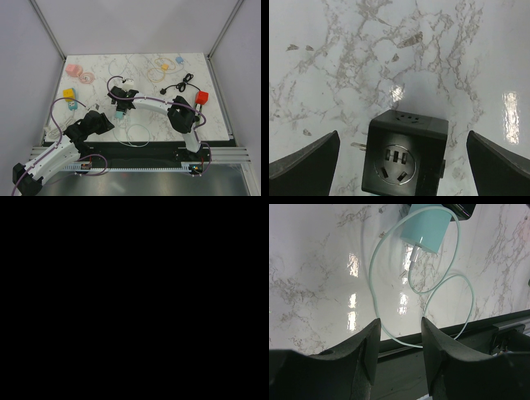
Input: Who is nearer to the camera, the spot at pixel <290, 134> or the black socket at pixel <405, 159>? Tell me briefly.
Output: the black socket at pixel <405, 159>
Input: Please give distance of the black socket at pixel <405, 159> from the spot at pixel <364, 13>. Use centimeters. Answer in a sentence.
Output: That's roughly 14.3 cm.
Input: How much further from the camera does the spot at pixel <274, 119> appear to be than the spot at pixel <396, 44>? Use centimeters. Tell me briefly.
Output: 3.9 cm more distance.
Input: Please report the distance between the lens and the spot at pixel <364, 13>. Use centimeters. Answer in a sentence.
Output: It's 22.2 cm away.
Input: Of the spot at pixel <320, 190> and the spot at pixel <459, 136>, which is a longer way from the camera? Answer in a sentence.
Output: The spot at pixel <459, 136>, it's more distant.
Input: distance from the spot at pixel <290, 134> to the spot at pixel <302, 180>? Use centimeters. Tell me briefly.
Output: Straight line: 17.6 cm.
Input: How far back from the lens is the spot at pixel <302, 180>? Use centimeters. Tell me briefly.
Output: Estimated at 9.8 cm.
Input: What is the direct line distance between the spot at pixel <320, 190> and the spot at pixel <274, 119>? Use centimeters. Tell me briefly.
Output: 17.4 cm
